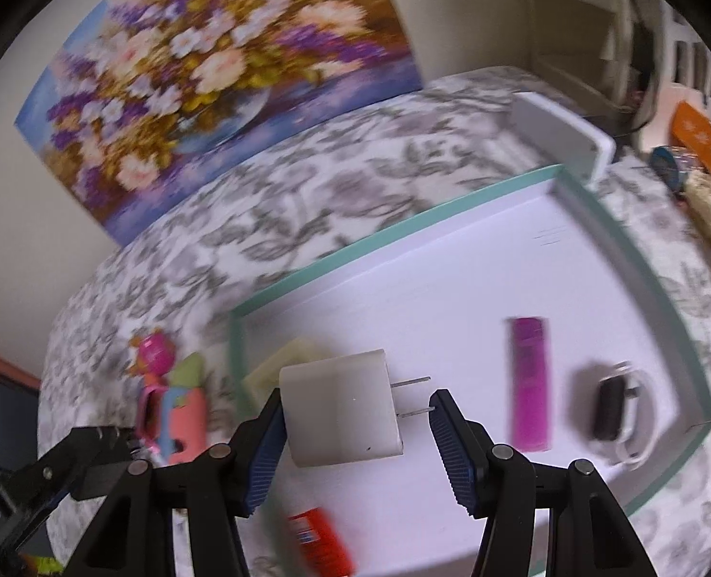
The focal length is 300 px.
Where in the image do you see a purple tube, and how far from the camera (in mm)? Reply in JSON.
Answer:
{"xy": [530, 382], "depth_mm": 140}

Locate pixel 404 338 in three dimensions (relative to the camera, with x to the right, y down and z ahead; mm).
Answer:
(31, 32, 187)

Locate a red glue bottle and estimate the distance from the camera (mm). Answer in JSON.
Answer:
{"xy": [321, 544], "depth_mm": 120}

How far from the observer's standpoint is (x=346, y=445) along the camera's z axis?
0.301ft

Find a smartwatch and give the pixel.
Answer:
(613, 410)

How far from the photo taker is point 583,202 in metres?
0.172

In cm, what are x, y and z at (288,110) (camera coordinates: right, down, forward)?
(-9.1, -24.7, 34.5)

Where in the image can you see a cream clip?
[276, 367]

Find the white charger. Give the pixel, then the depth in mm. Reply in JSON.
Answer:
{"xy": [340, 405], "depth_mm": 94}

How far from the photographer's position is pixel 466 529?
0.116m

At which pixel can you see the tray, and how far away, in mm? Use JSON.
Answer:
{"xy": [400, 228], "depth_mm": 199}

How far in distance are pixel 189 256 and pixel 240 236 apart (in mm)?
71

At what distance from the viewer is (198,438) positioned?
186 mm

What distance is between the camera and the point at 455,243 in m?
0.207

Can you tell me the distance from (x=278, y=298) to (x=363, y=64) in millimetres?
329

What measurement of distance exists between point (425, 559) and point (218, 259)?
12.69 inches

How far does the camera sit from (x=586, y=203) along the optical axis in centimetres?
16.9

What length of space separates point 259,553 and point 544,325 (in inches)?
9.92

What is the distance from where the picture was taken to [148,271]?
347mm

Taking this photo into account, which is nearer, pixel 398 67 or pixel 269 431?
pixel 269 431

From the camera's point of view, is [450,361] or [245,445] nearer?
[245,445]

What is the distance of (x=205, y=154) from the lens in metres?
0.365

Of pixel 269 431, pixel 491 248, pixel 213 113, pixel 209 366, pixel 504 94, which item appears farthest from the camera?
pixel 213 113
